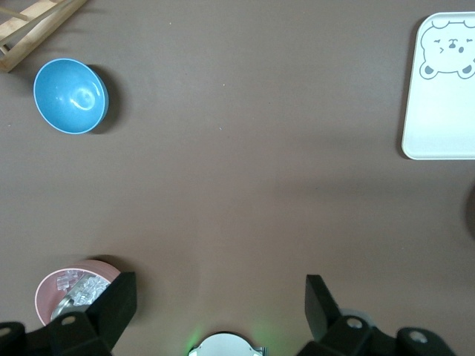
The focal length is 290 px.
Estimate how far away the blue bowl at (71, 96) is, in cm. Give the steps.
Real size ~ 13.1 cm
Edge pixels: (45, 119), (93, 72)
Size in pixels = sqrt((93 - 45)**2 + (119 - 72)**2) = 67 px
Distance = focal length * real size / size in pixels = 290 * 13.1 / 67 = 56.7 cm
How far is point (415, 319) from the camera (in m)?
0.690
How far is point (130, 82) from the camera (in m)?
0.573
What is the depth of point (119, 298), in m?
0.131
